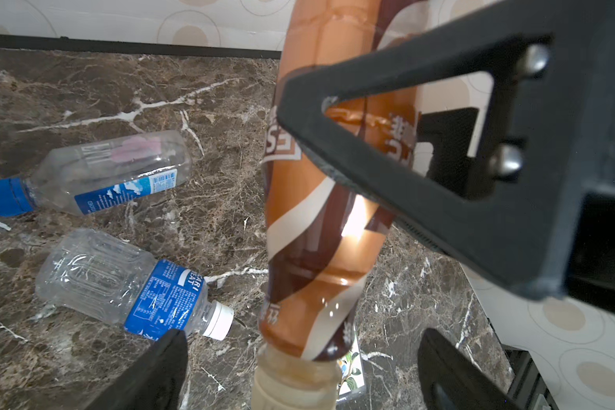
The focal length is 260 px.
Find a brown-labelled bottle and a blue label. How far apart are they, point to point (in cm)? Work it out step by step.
Brown-labelled bottle: at (363, 6), depth ≈ 8.8 cm
Blue label: at (164, 305), depth ≈ 22.8 cm
Gap across the image ≈ 20.4 cm
Depth gap = 22.8 − 8.8 = 14.0 cm
Total distance = √(gap across the image² + depth gap²) = √(20.4² + 14.0²) = 24.7 cm
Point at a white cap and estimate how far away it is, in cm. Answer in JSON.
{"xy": [219, 325], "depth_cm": 25.8}
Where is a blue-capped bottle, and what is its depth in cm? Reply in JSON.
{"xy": [86, 178], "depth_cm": 24.3}
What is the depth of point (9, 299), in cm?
22.9
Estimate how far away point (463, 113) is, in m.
0.124
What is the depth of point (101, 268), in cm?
21.8
